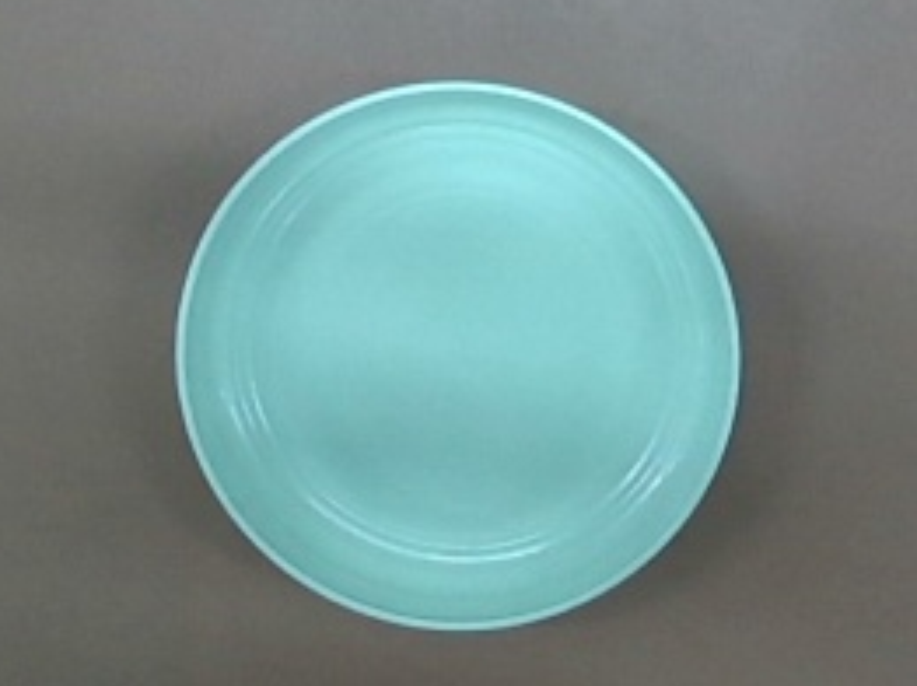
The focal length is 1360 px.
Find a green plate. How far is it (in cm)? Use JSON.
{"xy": [460, 316], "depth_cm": 49.7}
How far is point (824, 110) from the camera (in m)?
0.490
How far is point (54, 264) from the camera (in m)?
0.500
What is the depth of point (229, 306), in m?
0.487
